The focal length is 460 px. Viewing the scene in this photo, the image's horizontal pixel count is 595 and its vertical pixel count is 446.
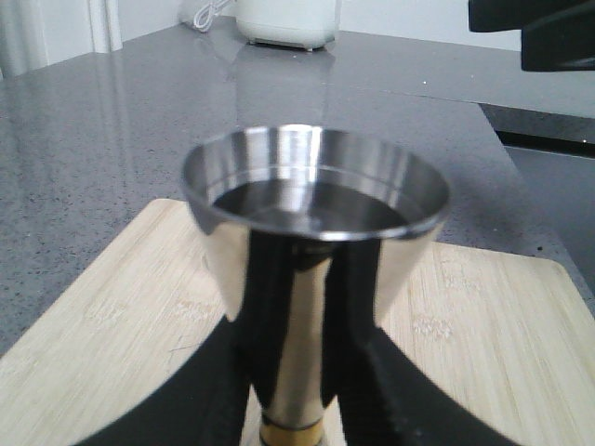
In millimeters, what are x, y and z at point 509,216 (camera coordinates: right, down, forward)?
(183, 10, 400)

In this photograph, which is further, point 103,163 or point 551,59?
point 103,163

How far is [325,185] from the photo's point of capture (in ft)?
0.353

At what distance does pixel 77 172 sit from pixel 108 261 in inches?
6.49

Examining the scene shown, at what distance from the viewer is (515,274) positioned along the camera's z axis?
28.9 centimetres

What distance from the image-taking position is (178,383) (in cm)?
7.7

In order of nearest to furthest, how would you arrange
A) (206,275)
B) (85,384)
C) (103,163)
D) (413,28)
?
(85,384), (206,275), (103,163), (413,28)

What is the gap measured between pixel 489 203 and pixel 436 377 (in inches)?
9.64

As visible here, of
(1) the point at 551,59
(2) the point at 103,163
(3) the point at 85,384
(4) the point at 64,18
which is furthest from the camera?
(4) the point at 64,18

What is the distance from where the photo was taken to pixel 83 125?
48.8 cm

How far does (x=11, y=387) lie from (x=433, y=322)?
19.7cm

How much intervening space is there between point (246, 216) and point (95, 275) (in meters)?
0.185

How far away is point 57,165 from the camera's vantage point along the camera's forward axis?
40.3cm

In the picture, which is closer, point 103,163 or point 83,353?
point 83,353

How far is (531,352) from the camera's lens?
23.0 centimetres

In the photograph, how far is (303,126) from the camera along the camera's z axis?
0.105m

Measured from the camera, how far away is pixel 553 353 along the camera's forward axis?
23.1cm

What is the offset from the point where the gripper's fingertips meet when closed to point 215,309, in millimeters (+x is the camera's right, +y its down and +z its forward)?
(-43, 22, 123)

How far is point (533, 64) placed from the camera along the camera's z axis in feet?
0.744

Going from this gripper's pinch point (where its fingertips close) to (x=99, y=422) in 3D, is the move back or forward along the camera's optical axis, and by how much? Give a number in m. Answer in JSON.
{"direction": "forward", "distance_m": 0.063}

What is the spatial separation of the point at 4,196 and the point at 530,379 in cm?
36.8

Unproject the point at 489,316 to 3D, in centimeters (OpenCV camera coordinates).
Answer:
(10.5, 6.1, 25.3)

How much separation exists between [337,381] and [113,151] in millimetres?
400

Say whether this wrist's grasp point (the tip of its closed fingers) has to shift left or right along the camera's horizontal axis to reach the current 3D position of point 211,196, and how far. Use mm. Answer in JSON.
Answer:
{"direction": "left", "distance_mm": 17}

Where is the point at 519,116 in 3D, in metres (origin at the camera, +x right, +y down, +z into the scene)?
(0.343, -0.136, 0.717)

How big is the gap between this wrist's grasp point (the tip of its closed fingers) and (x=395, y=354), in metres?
0.033

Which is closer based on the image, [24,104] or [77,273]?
[77,273]
